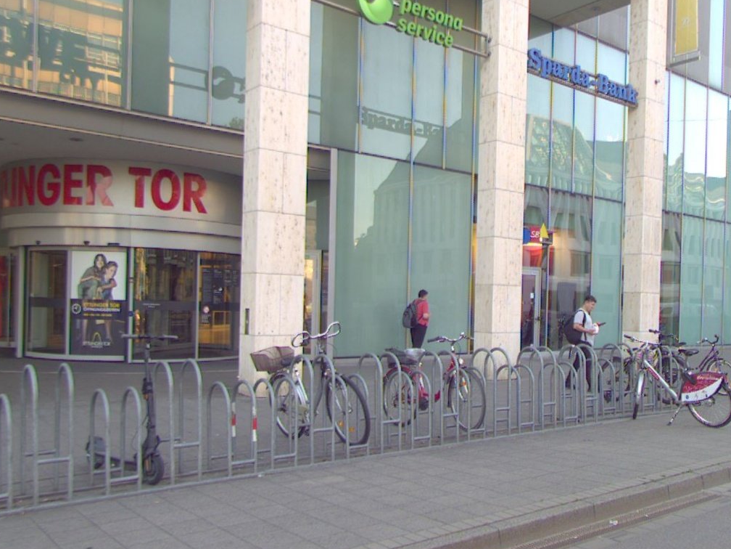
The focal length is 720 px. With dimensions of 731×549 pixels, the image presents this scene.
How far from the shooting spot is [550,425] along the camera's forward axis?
853cm

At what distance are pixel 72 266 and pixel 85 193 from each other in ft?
5.24

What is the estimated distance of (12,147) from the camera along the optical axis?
15.1 metres

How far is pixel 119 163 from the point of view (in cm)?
1550

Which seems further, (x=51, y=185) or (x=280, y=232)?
(x=51, y=185)

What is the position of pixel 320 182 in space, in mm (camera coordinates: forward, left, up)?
(17196, 1032, 2068)

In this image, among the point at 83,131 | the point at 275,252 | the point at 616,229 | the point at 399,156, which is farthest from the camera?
the point at 616,229

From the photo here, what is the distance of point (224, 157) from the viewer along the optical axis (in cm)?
1527

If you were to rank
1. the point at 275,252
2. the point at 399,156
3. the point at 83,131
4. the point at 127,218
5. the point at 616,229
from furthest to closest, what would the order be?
1. the point at 616,229
2. the point at 399,156
3. the point at 127,218
4. the point at 83,131
5. the point at 275,252

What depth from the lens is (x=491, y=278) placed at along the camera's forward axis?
46.0 feet

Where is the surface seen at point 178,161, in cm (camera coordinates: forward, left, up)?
(1588, 397, 230)

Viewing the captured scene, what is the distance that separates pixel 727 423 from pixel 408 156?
10.1 meters

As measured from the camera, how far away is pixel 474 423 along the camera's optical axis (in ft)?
26.6

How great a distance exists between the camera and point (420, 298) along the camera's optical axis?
16.2 metres

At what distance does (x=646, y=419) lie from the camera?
9.08 metres

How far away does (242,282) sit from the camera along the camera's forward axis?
442 inches

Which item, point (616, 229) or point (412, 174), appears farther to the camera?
point (616, 229)

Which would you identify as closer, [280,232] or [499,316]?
[280,232]

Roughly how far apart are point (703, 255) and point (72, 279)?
65.9 ft

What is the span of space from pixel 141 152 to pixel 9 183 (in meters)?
3.41

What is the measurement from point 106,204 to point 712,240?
20.2 meters

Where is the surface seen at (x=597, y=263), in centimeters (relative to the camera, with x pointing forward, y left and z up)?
(2111, -696, 32)

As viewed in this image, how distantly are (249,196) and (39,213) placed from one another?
6.71 m
